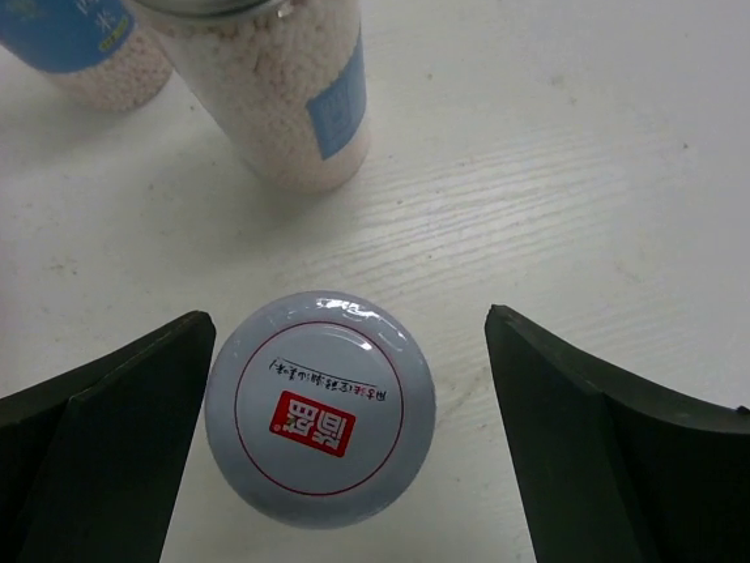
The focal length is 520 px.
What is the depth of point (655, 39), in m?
0.248
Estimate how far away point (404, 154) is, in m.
0.242
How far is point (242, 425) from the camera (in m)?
0.133
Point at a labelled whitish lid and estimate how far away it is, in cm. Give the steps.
Position in the image: (320, 406)
Edges: (320, 291), (320, 527)
Span in the image = 527 − 291 = 236 px
Physical span ≈ 6.0 cm
Depth = focal length × physical span / span in the image = 520 × 6.0 / 236 = 13.2 cm
